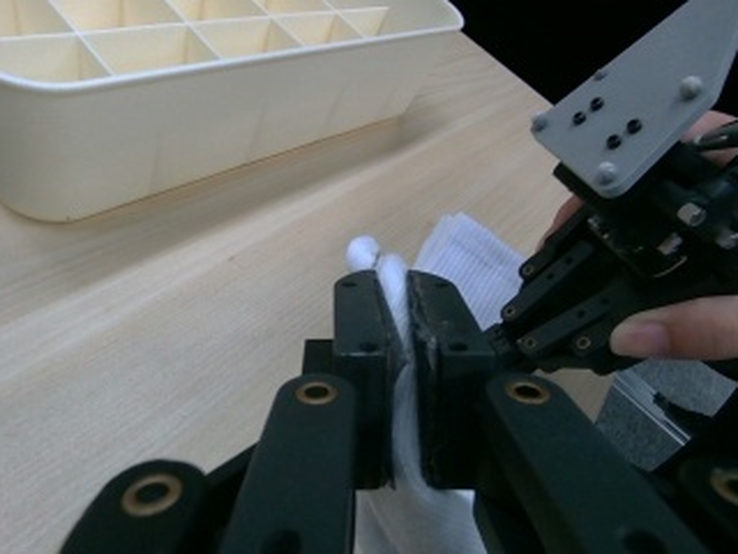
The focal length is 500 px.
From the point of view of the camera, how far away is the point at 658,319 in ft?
0.58

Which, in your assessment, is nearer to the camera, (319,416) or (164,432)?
(319,416)

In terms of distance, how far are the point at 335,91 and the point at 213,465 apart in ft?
0.64

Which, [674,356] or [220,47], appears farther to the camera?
[220,47]

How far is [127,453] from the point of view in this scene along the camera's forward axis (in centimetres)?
16.8

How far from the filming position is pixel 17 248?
194 millimetres

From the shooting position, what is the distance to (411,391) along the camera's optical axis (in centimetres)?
9.0

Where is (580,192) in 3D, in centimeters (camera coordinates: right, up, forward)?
(7.7, 3.1, 18.6)

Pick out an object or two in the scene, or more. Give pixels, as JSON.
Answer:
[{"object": "sock", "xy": [473, 261]}]

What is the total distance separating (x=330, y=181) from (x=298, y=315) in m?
0.10

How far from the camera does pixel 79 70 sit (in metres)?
0.22

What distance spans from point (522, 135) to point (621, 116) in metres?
0.30

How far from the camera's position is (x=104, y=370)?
0.18 m

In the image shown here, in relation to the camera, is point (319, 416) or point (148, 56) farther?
point (148, 56)

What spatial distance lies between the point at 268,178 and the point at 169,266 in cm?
8.6

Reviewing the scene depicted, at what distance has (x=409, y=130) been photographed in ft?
1.23

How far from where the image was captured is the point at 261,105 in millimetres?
232

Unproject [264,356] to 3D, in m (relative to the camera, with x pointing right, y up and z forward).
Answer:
(-0.045, -0.034, 0.213)
